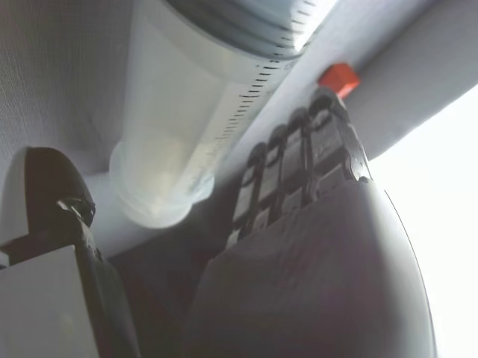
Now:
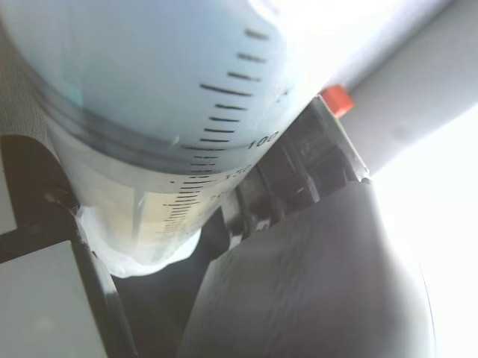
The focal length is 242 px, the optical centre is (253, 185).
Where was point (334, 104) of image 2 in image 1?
[339, 81]
